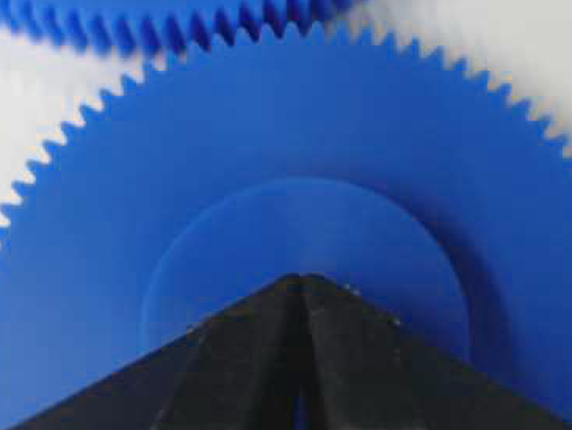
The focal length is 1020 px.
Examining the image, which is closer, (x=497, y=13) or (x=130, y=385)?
(x=130, y=385)

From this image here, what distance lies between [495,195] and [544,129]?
0.58 inches

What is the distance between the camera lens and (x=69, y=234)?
179 millimetres

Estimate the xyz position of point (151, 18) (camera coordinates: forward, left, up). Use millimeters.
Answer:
(186, 24, 35)

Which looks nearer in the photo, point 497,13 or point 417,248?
point 417,248

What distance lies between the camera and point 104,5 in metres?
0.187

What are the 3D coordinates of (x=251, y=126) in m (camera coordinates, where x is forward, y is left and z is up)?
(0.180, 0.006, 0.015)

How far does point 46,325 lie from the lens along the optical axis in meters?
0.177

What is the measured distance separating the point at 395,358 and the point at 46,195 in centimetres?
8.9

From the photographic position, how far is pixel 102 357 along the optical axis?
17.5 cm

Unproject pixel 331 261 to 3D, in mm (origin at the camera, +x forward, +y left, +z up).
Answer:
(171, -8, -8)

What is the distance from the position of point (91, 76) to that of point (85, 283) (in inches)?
2.10

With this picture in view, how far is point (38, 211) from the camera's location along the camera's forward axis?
7.10 inches

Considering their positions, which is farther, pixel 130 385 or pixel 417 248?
pixel 417 248

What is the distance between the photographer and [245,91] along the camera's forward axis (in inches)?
7.13

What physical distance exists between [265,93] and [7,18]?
56 millimetres

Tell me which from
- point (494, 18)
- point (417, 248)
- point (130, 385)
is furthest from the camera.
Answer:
point (494, 18)

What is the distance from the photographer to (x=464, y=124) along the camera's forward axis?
0.589 ft

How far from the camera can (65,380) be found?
0.175 metres

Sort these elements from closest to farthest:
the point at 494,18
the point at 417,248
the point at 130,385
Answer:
the point at 130,385 < the point at 417,248 < the point at 494,18

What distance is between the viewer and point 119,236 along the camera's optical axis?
178 mm
